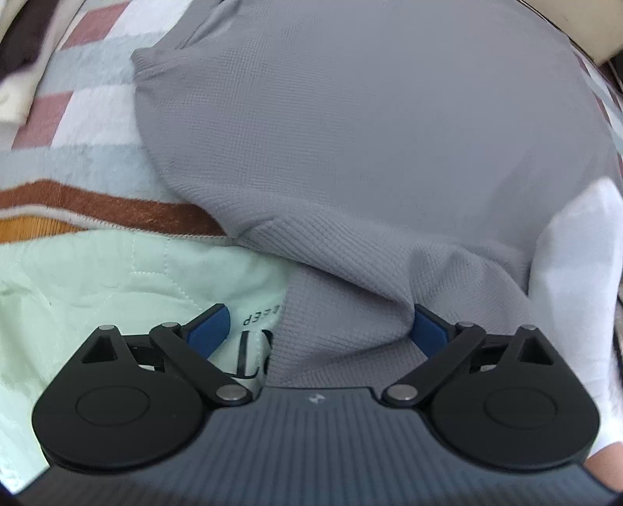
measured depth of pixel 224,139: 16.9 centimeters.
pixel 203,377 depth: 6.8 centimeters.
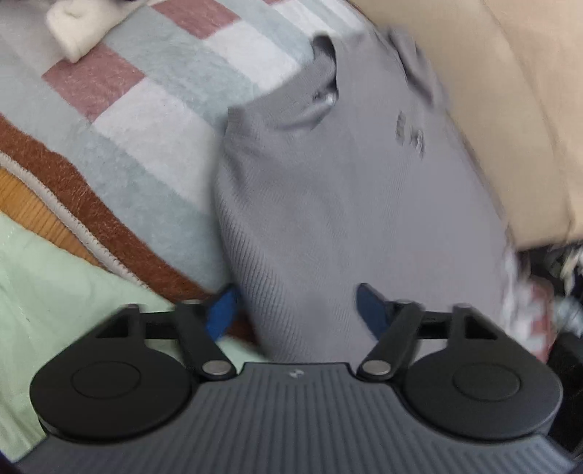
measured depth of pixel 171,167: 15.2 centimeters.
pixel 179,148 depth: 15.7 centimeters.
